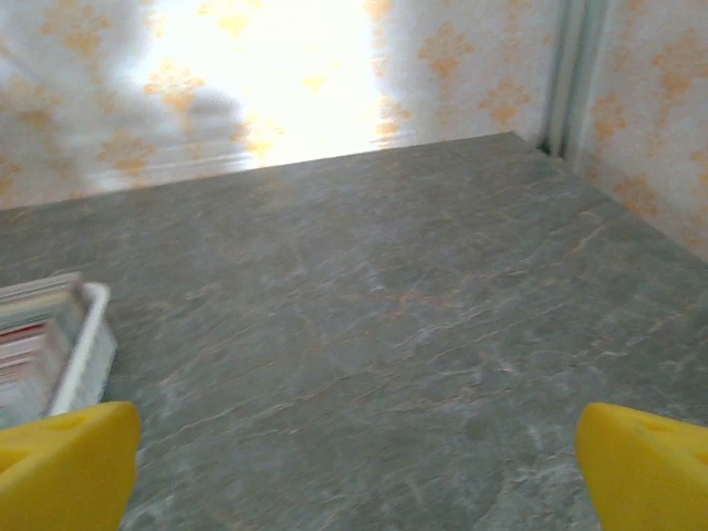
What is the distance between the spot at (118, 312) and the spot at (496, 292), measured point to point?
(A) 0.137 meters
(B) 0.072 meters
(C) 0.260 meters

(C)

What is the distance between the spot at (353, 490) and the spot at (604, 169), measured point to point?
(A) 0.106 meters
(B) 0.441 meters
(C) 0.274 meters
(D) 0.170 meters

(B)

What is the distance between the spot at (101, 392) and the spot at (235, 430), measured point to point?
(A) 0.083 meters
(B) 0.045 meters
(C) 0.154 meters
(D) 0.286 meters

(A)

